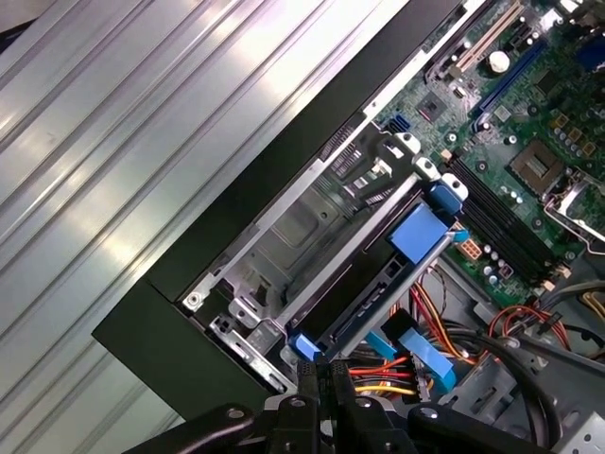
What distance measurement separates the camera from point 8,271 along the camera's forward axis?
33.5 centimetres

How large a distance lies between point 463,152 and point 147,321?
0.29m

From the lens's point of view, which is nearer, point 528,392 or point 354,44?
point 528,392

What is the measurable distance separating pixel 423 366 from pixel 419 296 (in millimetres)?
153

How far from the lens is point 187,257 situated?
0.17 metres

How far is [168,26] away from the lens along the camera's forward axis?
35.0 cm

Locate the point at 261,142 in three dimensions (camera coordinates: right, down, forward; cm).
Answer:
(-3.9, -8.5, 35.5)

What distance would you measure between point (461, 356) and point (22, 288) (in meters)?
0.39

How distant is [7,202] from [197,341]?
28.6 cm

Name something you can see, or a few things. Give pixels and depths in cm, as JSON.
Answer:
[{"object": "drive cage", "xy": [313, 237], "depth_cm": 35.2}]

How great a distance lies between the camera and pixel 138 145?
1.138 feet

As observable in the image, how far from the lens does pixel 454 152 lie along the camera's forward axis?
0.33 m

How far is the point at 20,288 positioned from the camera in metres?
0.34

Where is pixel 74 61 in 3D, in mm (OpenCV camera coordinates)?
(-212, -158, 342)

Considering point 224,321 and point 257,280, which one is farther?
point 257,280

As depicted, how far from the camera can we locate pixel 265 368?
179 mm

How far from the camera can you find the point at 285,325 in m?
0.20

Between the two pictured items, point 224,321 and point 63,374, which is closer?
point 224,321
